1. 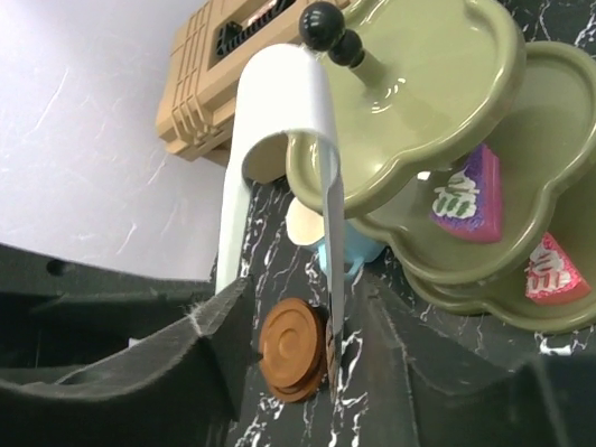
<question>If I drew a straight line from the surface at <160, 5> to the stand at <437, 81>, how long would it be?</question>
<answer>70.1 cm</answer>
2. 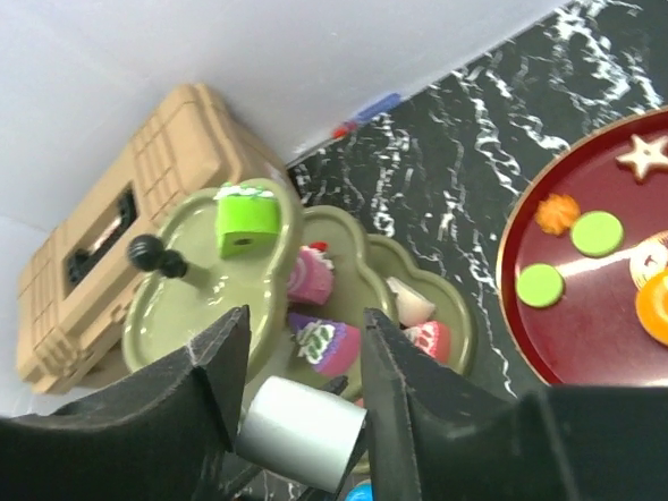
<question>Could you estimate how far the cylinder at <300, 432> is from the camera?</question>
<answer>11.3 cm</answer>
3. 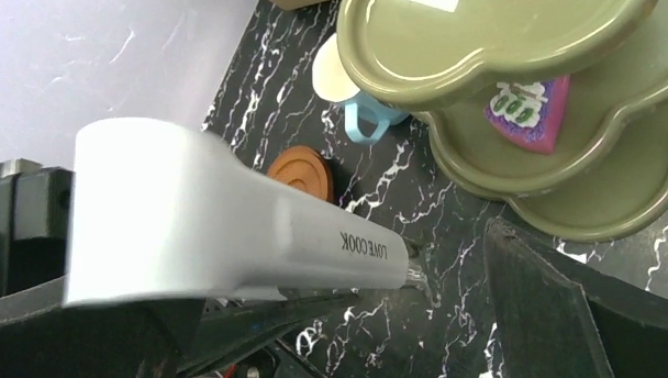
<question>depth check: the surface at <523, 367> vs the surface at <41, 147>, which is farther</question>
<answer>the surface at <41, 147></answer>
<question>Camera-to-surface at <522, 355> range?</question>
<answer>11.2 cm</answer>
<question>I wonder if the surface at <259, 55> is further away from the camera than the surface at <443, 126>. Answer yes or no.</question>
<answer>yes</answer>
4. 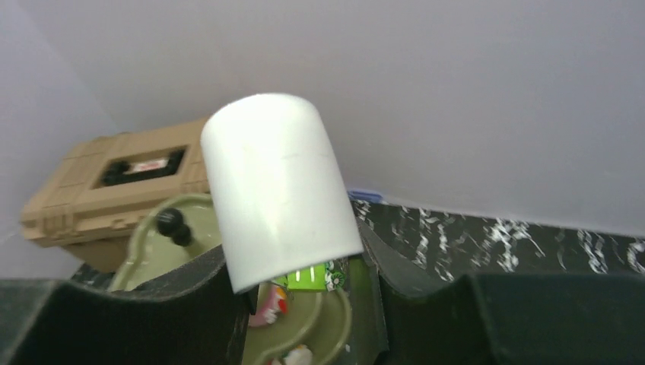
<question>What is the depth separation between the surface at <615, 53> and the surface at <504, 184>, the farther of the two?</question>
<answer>17.9 cm</answer>
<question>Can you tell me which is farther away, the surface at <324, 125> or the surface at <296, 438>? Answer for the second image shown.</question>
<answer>the surface at <324, 125></answer>
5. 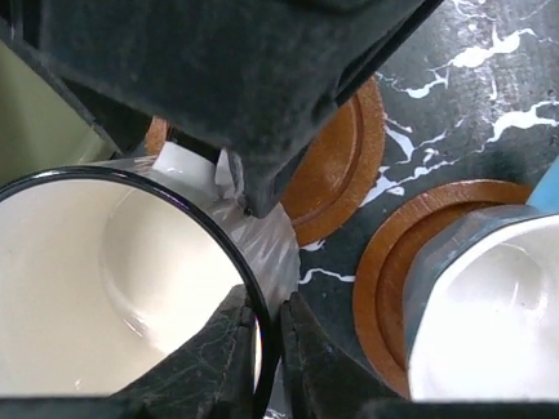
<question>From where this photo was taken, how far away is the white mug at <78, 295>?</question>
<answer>17.0 cm</answer>
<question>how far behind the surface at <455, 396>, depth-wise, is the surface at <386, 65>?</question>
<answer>10.8 cm</answer>
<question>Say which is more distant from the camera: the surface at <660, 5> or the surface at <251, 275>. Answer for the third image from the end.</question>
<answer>the surface at <660, 5></answer>
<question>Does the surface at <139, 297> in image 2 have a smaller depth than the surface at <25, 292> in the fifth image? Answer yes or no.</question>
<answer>no</answer>
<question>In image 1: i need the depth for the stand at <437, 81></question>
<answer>30.6 cm</answer>
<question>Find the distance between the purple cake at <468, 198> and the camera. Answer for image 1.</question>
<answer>35.2 cm</answer>
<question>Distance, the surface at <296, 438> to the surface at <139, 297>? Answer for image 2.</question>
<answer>38.2 cm</answer>
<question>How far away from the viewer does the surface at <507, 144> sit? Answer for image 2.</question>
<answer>58.0 cm</answer>
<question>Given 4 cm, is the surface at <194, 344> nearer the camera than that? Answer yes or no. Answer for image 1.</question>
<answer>no</answer>
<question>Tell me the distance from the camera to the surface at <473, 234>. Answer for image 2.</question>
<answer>56.4 cm</answer>
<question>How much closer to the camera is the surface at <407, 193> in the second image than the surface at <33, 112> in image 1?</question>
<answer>10.1 cm</answer>
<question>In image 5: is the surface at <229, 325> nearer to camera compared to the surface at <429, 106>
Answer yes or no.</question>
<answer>yes</answer>
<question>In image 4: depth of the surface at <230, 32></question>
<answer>56.4 cm</answer>
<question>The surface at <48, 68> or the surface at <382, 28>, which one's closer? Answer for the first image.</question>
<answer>the surface at <382, 28></answer>
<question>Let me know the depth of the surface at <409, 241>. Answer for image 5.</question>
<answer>24.7 cm</answer>
